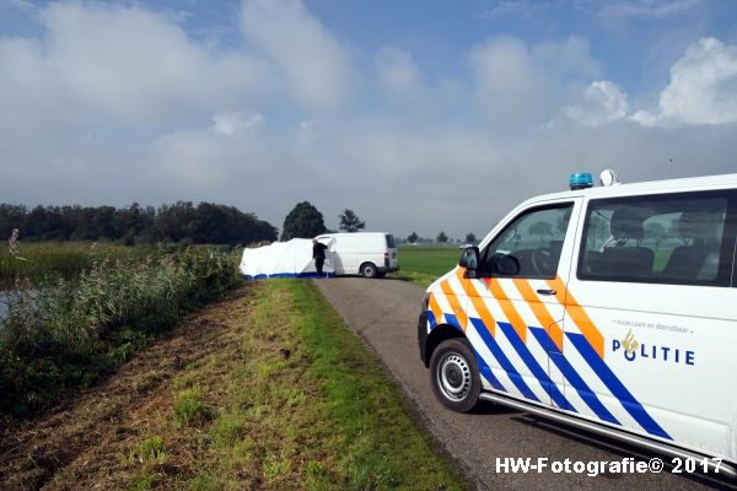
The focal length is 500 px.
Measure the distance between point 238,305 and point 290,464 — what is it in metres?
10.2

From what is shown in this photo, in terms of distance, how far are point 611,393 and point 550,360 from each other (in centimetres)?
54

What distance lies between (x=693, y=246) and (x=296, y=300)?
11.1 m

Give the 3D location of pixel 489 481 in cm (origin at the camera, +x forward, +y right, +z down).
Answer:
(369, 89, 175)

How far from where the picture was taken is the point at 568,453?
164 inches

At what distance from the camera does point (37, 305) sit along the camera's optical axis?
294 inches

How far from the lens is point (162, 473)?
380cm

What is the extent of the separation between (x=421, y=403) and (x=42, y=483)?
348 centimetres

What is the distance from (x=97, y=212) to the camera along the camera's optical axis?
41500 mm

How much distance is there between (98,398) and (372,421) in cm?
339

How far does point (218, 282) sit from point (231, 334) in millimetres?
7716

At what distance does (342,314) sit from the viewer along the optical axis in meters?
11.9

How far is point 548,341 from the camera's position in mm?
4094

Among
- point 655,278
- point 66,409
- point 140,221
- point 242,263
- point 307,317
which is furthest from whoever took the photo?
point 140,221

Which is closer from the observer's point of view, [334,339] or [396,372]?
[396,372]

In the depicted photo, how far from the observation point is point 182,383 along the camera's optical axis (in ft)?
20.2

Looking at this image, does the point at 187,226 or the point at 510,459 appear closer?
the point at 510,459

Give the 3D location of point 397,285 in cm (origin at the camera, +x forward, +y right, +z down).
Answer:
(2002, 116, 160)

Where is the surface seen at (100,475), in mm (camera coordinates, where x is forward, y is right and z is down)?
(3893, -2094, 1797)

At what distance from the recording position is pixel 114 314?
8.78 meters

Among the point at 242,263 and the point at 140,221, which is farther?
the point at 140,221

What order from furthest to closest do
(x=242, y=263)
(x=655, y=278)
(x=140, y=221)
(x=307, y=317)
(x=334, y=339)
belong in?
(x=140, y=221)
(x=242, y=263)
(x=307, y=317)
(x=334, y=339)
(x=655, y=278)

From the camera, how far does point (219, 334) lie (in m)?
9.36
